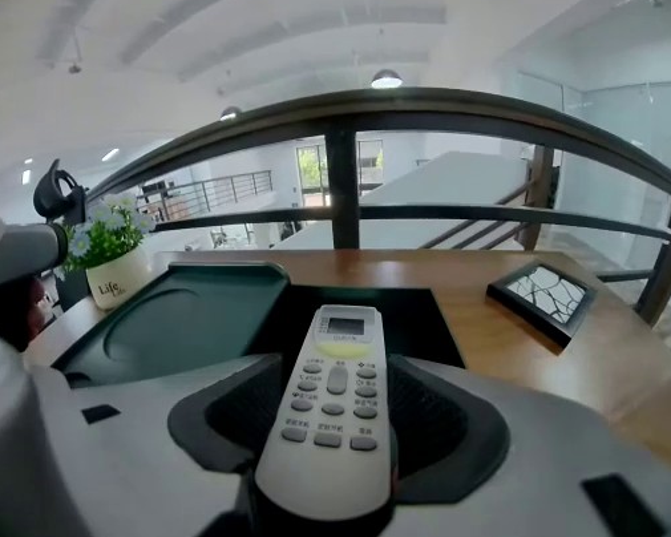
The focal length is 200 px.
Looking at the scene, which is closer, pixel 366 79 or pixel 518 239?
pixel 518 239

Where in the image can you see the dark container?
(174, 319)

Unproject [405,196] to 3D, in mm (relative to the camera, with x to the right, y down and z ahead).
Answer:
(638, -650, 1696)

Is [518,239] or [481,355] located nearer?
[481,355]

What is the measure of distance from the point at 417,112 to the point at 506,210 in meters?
0.293

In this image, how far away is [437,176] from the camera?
1.582 m

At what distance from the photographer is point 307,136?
0.347 metres

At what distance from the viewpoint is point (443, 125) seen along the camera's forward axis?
0.965 ft

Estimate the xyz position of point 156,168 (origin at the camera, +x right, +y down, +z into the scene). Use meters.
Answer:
(-0.518, -0.284, 0.422)

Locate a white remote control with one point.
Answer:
[334,406]

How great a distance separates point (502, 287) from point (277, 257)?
0.378 m

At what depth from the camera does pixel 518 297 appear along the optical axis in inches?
7.59

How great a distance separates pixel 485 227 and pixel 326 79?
17.424 ft

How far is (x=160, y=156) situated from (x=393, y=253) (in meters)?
0.649

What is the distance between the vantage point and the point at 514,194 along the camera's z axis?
4.860 ft

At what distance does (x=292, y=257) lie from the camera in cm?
38.8

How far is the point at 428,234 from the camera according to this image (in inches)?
69.42

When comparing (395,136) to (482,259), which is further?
(395,136)

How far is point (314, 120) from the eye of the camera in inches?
12.75
